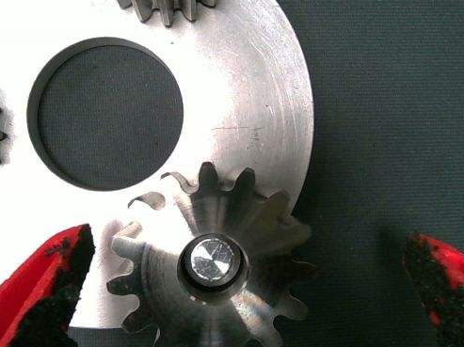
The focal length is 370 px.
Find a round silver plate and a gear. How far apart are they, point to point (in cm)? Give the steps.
Round silver plate: at (31, 3), depth ≈ 11.6 cm
Gear: at (215, 271), depth ≈ 8.8 cm
Offset in the image plane ≈ 9.6 cm
Depth offset = 11.6 - 8.8 = 2.8 cm
Total distance = √(offset in the image plane² + depth offset²) = √(9.6² + 2.8²) = 10.0 cm
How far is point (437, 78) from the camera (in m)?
0.130
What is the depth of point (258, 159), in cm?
11.8
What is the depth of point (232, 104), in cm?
11.8
